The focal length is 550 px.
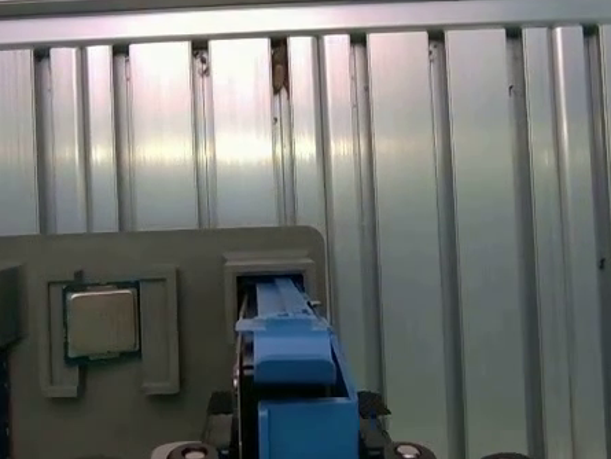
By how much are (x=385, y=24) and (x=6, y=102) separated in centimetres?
19.5

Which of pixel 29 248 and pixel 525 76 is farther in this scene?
pixel 525 76

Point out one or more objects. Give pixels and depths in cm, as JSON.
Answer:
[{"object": "disk", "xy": [295, 353], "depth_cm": 12.4}]

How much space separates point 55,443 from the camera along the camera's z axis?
0.254 m

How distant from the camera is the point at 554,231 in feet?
0.940

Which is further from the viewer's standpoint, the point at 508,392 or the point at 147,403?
the point at 508,392

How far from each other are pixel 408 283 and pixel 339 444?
0.548 feet

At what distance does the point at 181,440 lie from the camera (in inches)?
10.21

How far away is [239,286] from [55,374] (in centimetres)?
9.9

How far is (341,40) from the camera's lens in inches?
10.75

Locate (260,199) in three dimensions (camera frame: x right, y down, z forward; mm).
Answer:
(-23, -15, 271)

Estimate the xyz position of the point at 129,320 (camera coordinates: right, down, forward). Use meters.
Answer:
(-0.082, 0.042, 0.250)

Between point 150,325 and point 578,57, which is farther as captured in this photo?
point 578,57

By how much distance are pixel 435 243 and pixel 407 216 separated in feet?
0.065

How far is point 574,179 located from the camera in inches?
11.30

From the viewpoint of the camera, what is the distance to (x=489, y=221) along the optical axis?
11.14 inches

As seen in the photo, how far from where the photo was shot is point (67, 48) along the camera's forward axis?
10.18 inches

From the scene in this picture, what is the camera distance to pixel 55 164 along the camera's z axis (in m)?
0.261
